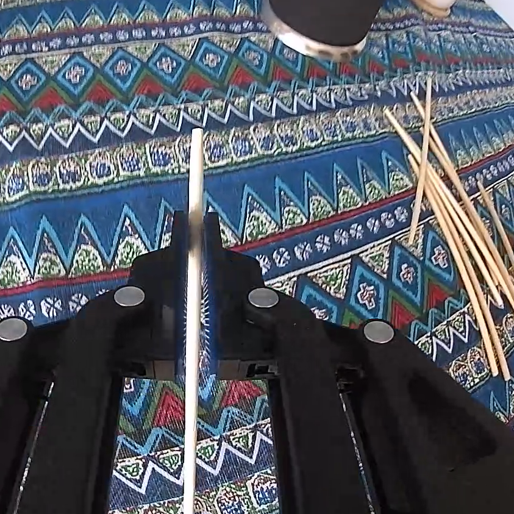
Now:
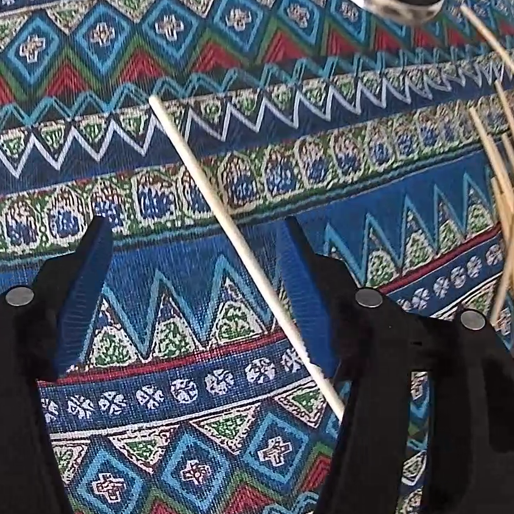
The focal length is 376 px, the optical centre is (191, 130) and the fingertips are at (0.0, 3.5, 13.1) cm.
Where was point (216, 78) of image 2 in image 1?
[197, 93]
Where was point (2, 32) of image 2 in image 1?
[51, 63]
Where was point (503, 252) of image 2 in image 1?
[429, 205]
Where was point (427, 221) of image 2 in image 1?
[353, 180]
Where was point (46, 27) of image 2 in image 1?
[83, 62]
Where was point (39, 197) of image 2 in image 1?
[83, 156]
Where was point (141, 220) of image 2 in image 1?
[151, 167]
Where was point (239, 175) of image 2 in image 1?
[215, 143]
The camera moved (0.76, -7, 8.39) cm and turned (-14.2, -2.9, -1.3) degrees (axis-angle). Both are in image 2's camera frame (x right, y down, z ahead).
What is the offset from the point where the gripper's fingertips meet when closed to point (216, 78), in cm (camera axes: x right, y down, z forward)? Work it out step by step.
Match in image 1: (197, 93)
Lens distortion: small
Corrected for the turn = (197, 93) rotated by (14.2, 2.9, 1.3) degrees = (219, -5)
Disparity in y = -5 - 78 = -83 px
Pixels from centre = -5 - 130 = -135 px
Depth = (focal length * move down - pixels from centre * move ahead) / disparity = (376 * (-7) - (-135) * 8.39) / (-83) = (-2632 - (-1132.65)) / (-83) = -1499.35 / (-83) = 18.1 cm
Right of the camera = (x - centre x) * depth / focal length = (216 - 191) * 18.1 / 376 = 1.2 cm
Down from the camera = (y - centre y) * depth / focal length = (78 - 130) * 18.1 / 376 = -2.5 cm
From the fingertips = (right, down, depth) - fingertips = (1.2, -2.5, 18.1) - (0.0, 3.5, 13.1) = (1.2, -6.0, 5.0) cm
Between the fingers? no
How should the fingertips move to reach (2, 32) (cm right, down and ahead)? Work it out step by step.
Match in image 1: (51, 63)
Lens distortion: too large to triangulate
Depth: about 18.0 cm
Right of the camera: about -10.2 cm
Down from the camera: about -5.3 cm
From the fingertips = (right, down, depth) - fingertips = (-10.2, -5.3, 18.0) - (0.0, 3.5, 13.1) = (-10.2, -8.8, 4.9) cm
Between the fingers? no
